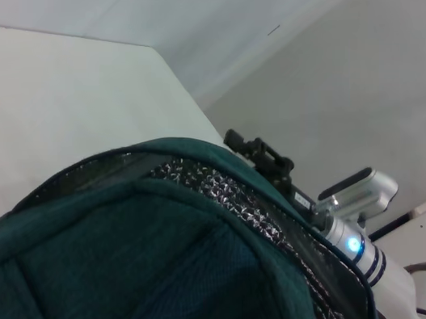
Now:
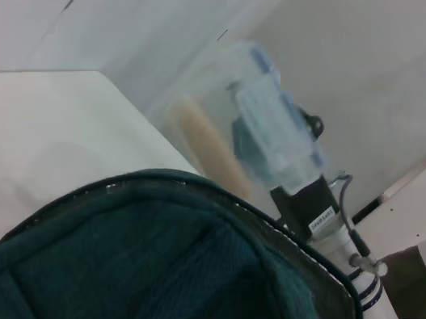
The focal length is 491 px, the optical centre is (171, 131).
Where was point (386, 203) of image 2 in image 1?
[417, 219]
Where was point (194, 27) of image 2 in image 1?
[248, 17]
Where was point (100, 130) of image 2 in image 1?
[148, 103]
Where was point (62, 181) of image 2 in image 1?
[111, 144]
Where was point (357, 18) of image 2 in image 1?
[413, 29]
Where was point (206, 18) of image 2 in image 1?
[261, 9]
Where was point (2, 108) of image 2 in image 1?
[64, 69]
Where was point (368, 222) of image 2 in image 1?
[395, 235]
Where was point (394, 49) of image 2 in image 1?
out of view
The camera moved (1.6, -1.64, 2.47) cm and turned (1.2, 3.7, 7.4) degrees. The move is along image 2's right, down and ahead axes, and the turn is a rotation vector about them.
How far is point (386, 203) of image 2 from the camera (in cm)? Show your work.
Same point in image 1: (417, 219)
Lens distortion: small
Without the rotation = (417, 219) rotated by (-1.2, -3.7, -7.4) degrees = (389, 197)
Parallax in y = 197 − 203 = -6 px, too small to triangulate
Depth ≈ 165.5 cm
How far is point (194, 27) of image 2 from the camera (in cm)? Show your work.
Same point in image 1: (248, 17)
Lens distortion: small
Without the rotation = (248, 17) rotated by (-1.2, -3.7, -7.4) degrees = (201, 22)
Parallax in x = 201 − 194 = 7 px, too small to triangulate
Depth ≈ 105.7 cm
